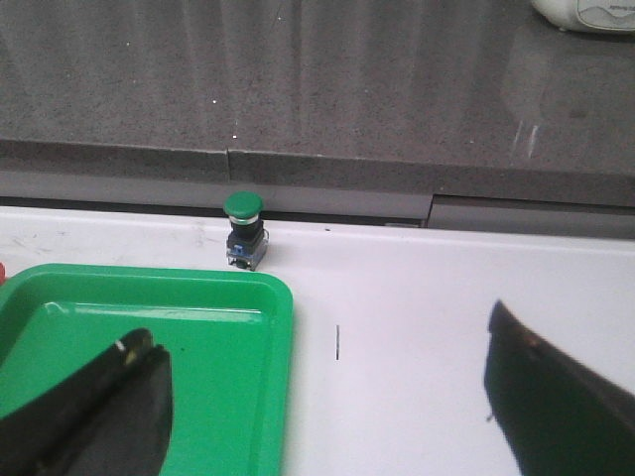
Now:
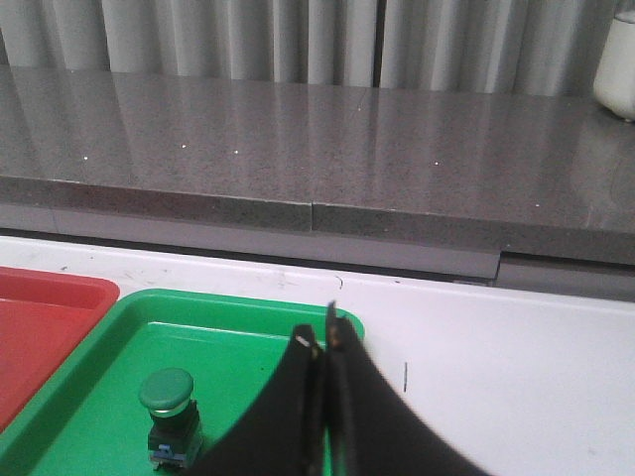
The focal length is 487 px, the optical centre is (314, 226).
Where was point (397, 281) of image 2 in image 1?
[327, 228]
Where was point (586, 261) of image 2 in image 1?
[518, 199]
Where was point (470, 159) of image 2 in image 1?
[402, 83]
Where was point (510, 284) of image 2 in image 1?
[443, 224]
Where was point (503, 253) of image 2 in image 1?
[436, 195]
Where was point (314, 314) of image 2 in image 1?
[237, 283]
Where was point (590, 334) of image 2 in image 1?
[520, 276]
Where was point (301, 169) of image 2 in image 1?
[213, 103]
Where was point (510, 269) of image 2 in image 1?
[443, 209]
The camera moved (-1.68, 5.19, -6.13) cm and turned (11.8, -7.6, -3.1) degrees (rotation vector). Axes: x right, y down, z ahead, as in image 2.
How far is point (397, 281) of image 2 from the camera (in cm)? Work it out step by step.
In image 1: (327, 228)
Lens distortion: small
Corrected for the turn = (327, 228) rotated by (-11.8, 7.6, 3.1) degrees = (391, 333)
Parallax in y = 333 - 281 = 52 px
Pixels from centre = 333 - 226 = 107 px
Depth = (focal length · move down - pixels from centre · move ahead) / parallax = (487 · 5.19 - 107 · (-6.13)) / 52 = (2527.53 - (-655.91)) / 52 = 3183.44 / 52 = 61.2 cm
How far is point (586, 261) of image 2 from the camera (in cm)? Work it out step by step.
In image 1: (518, 199)
Lens distortion: small
Corrected for the turn = (518, 199) rotated by (-11.8, 7.6, 3.1) degrees = (601, 316)
Parallax in y = 316 - 261 = 55 px
Pixels from centre = 316 - 226 = 90 px
Depth = (focal length · move down - pixels from centre · move ahead) / parallax = (487 · 5.19 - 90 · (-6.13)) / 55 = (2527.53 - (-551.7)) / 55 = 3079.23 / 55 = 56.0 cm
